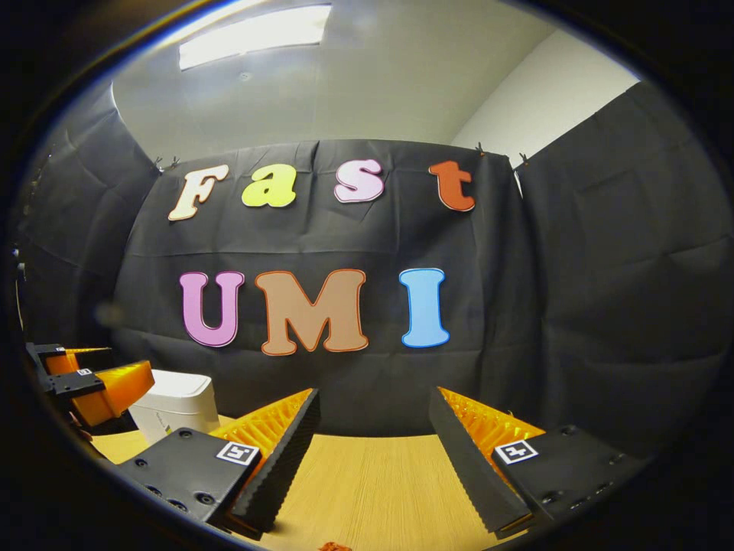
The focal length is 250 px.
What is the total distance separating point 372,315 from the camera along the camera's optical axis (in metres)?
0.755

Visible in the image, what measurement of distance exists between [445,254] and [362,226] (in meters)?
0.298

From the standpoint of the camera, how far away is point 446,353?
28.13 inches

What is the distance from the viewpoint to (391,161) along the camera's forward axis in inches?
38.78

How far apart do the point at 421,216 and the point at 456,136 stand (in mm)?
1743

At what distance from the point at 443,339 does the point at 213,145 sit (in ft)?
8.074

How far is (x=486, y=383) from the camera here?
679 mm

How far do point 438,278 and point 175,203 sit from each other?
115.9 cm

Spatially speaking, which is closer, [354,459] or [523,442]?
[523,442]

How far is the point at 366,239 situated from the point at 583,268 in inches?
30.58

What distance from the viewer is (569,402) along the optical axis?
0.529 metres

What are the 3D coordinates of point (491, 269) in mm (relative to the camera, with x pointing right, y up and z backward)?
(425, 32, -791)

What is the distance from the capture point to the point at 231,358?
719mm

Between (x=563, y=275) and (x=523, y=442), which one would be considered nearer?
(x=523, y=442)

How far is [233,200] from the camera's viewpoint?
2.937 feet

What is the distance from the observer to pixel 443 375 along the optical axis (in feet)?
2.271

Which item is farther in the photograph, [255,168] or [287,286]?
[255,168]

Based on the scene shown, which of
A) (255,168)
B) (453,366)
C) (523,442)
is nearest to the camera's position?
(523,442)

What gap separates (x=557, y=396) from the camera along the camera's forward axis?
1.918 feet

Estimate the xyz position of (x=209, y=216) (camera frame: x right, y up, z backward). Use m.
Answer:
(-0.639, 0.290, -0.864)

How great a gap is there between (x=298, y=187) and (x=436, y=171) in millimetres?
572

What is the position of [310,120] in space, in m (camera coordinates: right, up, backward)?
(-0.472, 1.491, -1.703)

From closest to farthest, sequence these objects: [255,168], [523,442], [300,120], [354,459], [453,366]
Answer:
[523,442] < [354,459] < [453,366] < [255,168] < [300,120]
